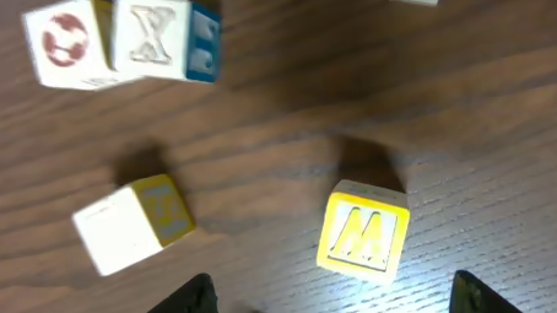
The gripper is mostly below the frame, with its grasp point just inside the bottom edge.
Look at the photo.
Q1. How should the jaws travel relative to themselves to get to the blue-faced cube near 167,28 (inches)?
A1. left by 2.3 inches, up by 2.2 inches, forward by 3.3 inches

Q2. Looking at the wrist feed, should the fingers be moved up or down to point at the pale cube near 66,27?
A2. up

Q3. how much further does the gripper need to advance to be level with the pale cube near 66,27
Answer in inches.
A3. 3.5 inches

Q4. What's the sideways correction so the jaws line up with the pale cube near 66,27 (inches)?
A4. left by 4.0 inches

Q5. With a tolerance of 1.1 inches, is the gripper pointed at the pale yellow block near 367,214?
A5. yes

